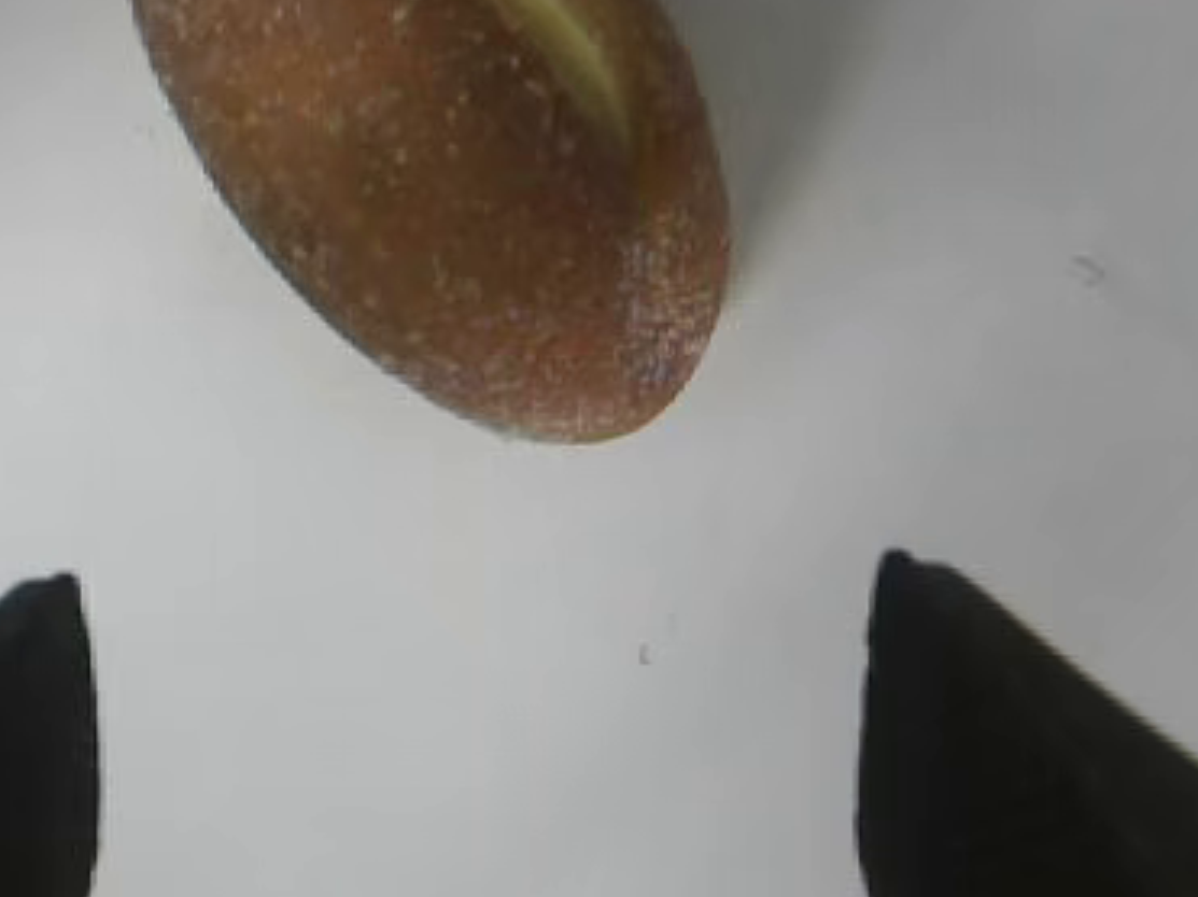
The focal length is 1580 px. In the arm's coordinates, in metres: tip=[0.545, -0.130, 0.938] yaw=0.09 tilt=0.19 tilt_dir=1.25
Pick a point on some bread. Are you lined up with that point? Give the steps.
Bread: pixel (431, 85)
Going straight down, the gripper lands at: (410, 362)
Offset right in the picture ~ 0.002 m
Offset up in the picture ~ 0.037 m
Picture right, in the arm's axes = (cos(yaw), sin(yaw)) = (cos(0.09), sin(0.09)) = (0.996, 0.090)
Picture up, in the arm's axes = (-sin(yaw), cos(yaw)) = (-0.090, 0.996)
Move = offset right * picture right + offset up * picture up = 0.002 * (0.996, 0.090) + 0.037 * (-0.090, 0.996) = (-0.001, 0.037) m
Target = tip + move = (0.545, -0.130) + (-0.001, 0.037) = (0.544, -0.093) m
Length of the move = sqrt((-0.001)**2 + 0.037**2) = 0.037 m
Lined up (within 0.02 m)? 0.037 >= 0.02, so no
